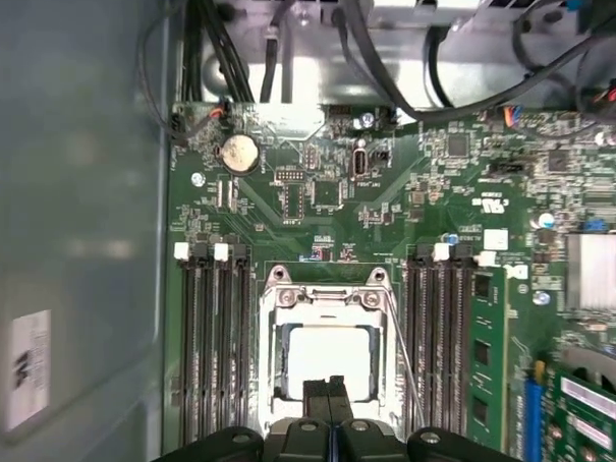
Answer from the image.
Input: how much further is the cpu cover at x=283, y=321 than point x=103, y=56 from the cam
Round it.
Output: 6 cm
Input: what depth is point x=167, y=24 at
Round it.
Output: 22 cm
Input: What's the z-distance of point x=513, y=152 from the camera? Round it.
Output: 23 cm
